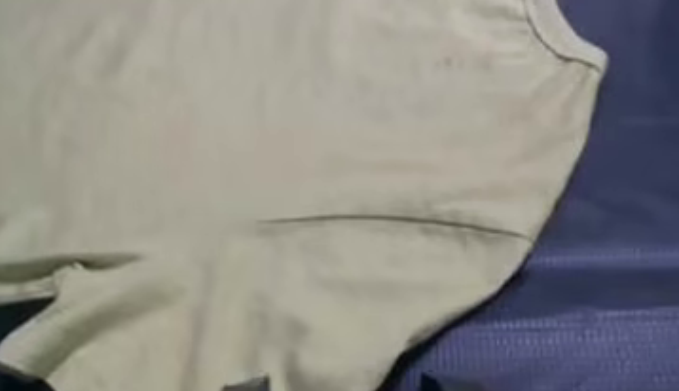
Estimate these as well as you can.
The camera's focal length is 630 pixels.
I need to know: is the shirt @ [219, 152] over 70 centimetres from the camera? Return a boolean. False
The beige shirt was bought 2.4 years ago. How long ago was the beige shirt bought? The beige shirt was bought 2.4 years ago.
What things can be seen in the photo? A beige shirt, a purple-blue surface and dark gripper tips
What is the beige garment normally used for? Wearing on the upper body
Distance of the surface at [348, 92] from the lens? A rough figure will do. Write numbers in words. Thirty-seven centimetres
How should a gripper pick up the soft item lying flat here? Pinch a fold gently and lift slowly
